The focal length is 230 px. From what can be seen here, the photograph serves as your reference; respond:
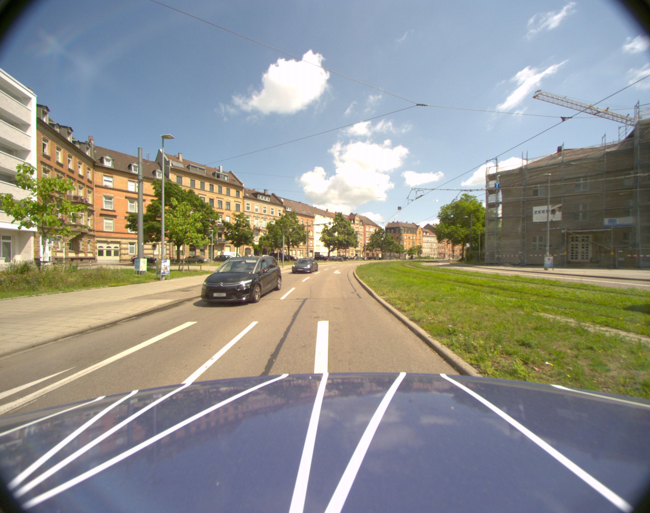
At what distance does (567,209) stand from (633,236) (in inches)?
239

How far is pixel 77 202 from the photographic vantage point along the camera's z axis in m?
31.8

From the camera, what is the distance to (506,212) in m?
31.0

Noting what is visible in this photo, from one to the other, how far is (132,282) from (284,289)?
8.66m

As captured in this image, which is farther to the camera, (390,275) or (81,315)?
(390,275)

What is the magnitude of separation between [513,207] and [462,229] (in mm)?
24567

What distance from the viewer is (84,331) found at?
5232mm

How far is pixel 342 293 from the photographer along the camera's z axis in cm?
1031

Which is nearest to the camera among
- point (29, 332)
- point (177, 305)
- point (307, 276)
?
point (29, 332)

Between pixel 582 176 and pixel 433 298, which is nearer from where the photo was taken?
pixel 433 298

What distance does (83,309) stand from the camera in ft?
22.8

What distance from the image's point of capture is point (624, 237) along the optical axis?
24.9 meters

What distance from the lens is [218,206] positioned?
5233 centimetres

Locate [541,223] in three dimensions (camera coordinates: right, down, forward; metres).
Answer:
(27.37, -4.56, 29.00)

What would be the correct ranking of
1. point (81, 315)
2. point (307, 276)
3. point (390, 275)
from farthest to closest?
point (307, 276) → point (390, 275) → point (81, 315)

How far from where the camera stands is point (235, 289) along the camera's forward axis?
7228 mm

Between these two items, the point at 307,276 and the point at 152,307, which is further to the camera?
the point at 307,276

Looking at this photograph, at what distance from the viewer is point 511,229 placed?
30690 millimetres

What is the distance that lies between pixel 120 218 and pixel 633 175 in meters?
67.9

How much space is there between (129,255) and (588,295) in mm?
54448

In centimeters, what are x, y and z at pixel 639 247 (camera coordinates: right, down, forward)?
(3306, -125, 2407)

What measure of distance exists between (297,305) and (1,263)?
3407cm

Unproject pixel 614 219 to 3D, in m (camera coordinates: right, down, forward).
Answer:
(30.45, -4.18, 24.13)
